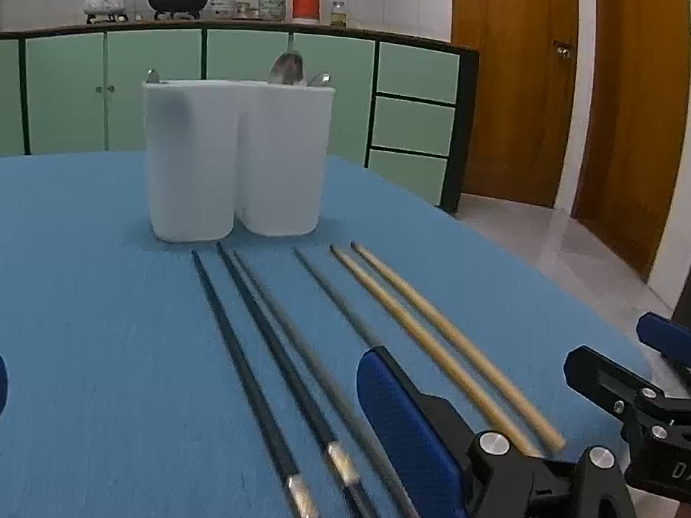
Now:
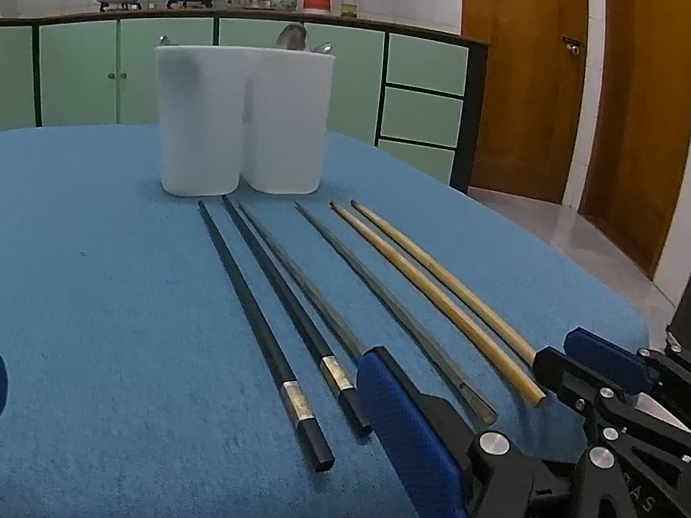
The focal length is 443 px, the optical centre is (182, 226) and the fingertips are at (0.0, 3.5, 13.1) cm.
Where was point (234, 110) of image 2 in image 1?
[226, 149]
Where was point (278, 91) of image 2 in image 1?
[273, 128]
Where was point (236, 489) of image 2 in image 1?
out of view
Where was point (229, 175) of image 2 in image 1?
[222, 219]
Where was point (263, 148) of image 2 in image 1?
[256, 188]
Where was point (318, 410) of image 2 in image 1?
[322, 503]
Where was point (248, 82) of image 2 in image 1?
[241, 119]
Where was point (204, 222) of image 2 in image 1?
[197, 274]
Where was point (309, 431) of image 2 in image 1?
out of view
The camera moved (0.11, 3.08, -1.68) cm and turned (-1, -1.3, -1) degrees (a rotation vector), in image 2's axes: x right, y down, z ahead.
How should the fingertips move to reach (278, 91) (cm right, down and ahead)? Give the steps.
Match in image 1: (273, 128)
Lens distortion: too large to triangulate
Depth by eye ≈ 33.9 cm
Right of the camera ≈ 7.7 cm
Down from the camera ≈ -10.9 cm
Offset = (right, down, depth) - fingertips = (7.7, -10.9, 33.9) - (0.0, 3.5, 13.1) = (7.7, -14.4, 20.8) cm
Would the fingertips close on that exact spot? no
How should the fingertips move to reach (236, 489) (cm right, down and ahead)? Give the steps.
Match in image 1: out of view, so can't triangulate
Depth by eye ≈ 12.3 cm
Right of the camera ≈ 1.7 cm
Down from the camera ≈ 8.4 cm
Offset = (right, down, depth) - fingertips = (1.7, 8.4, 12.3) - (0.0, 3.5, 13.1) = (1.7, 4.9, -0.8) cm
Would the fingertips close on that exact spot? no
